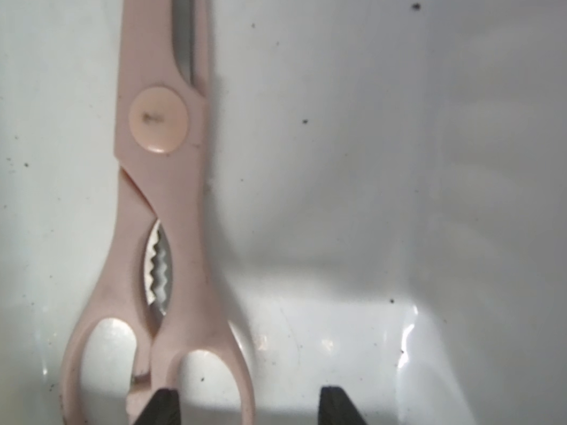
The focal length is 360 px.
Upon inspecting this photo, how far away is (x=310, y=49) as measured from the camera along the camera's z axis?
103mm

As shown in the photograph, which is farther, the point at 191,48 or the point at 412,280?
the point at 412,280

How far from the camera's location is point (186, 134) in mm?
100

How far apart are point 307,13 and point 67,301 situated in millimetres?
117

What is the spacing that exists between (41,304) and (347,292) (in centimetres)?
10.6

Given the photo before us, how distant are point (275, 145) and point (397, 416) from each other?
0.096 meters

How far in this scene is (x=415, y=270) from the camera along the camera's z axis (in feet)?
0.399

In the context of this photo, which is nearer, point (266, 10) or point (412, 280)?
point (266, 10)

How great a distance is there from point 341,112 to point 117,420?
13.3cm

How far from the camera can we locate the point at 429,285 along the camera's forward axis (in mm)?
122

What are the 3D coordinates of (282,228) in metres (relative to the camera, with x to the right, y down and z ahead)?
(-0.001, 0.005, 0.116)

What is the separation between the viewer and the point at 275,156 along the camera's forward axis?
110mm

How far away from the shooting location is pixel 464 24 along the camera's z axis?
0.104 m

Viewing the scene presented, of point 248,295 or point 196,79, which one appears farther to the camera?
point 248,295

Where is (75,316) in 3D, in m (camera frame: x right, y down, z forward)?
(-0.075, 0.035, 0.121)

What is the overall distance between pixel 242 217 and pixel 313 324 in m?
0.042

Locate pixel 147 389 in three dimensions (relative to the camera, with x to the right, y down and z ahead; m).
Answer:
(-0.048, 0.058, 0.121)

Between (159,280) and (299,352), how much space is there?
54mm

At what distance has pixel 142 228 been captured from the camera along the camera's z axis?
0.106m

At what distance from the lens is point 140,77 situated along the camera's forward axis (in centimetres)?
9.4

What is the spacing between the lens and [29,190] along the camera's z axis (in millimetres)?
107
